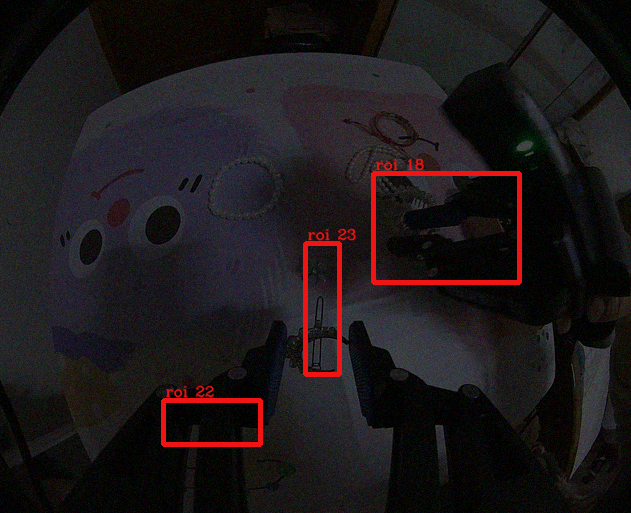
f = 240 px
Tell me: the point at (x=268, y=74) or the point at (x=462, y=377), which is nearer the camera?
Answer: the point at (x=462, y=377)
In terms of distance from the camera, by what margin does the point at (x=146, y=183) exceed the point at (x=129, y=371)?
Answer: approximately 4.5 cm
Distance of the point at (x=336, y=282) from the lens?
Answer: approximately 20.8 cm
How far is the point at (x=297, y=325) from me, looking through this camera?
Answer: approximately 19.5 cm
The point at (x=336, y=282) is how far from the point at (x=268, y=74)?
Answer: approximately 31.4 cm
